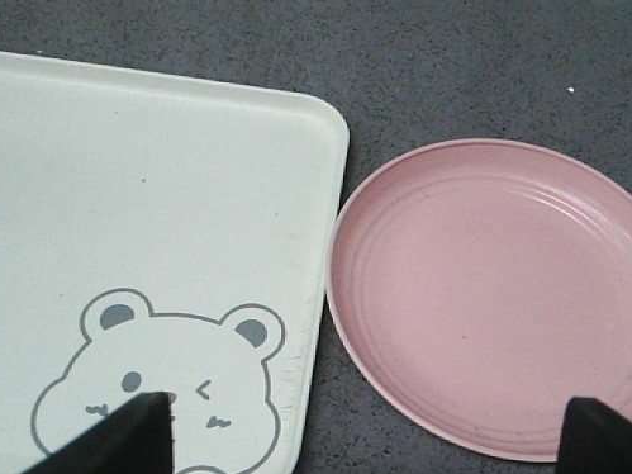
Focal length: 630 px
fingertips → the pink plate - 254 mm
